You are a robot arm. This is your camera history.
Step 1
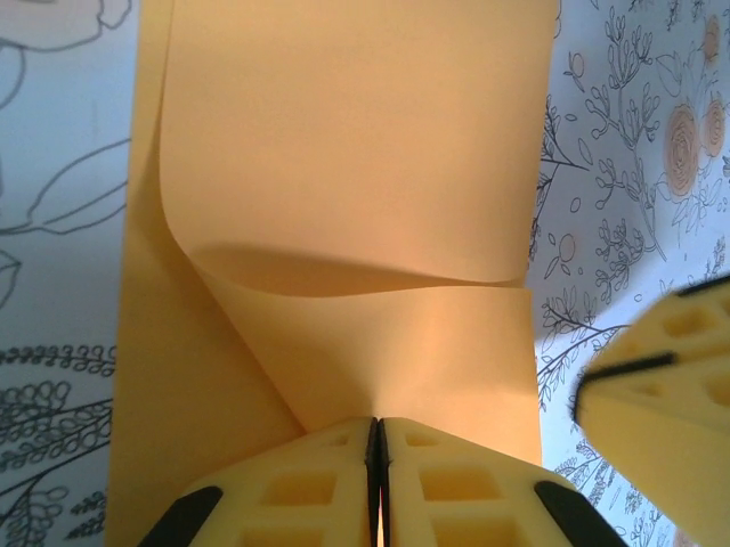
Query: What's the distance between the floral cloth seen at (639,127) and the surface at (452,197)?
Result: 4.1 inches
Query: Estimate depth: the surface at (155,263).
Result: 2.6 inches
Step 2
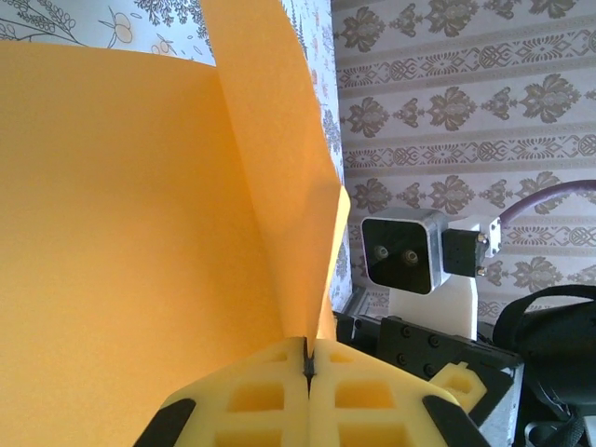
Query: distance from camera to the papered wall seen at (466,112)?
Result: 22.5 inches
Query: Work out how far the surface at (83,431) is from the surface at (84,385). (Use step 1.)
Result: 0.3 inches
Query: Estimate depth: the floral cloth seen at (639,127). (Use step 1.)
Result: 6.3 inches
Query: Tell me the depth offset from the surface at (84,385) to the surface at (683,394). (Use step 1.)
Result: 0.9 inches
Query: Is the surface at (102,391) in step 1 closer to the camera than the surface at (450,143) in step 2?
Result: Yes
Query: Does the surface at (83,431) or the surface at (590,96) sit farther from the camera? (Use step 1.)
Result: The surface at (590,96)
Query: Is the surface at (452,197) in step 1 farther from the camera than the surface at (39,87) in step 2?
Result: No
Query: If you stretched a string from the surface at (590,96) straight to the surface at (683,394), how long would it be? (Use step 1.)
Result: 3.8 inches
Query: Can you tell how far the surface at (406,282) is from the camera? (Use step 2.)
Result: 7.0 inches
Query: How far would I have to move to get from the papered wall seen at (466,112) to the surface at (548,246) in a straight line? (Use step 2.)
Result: 10.1 inches
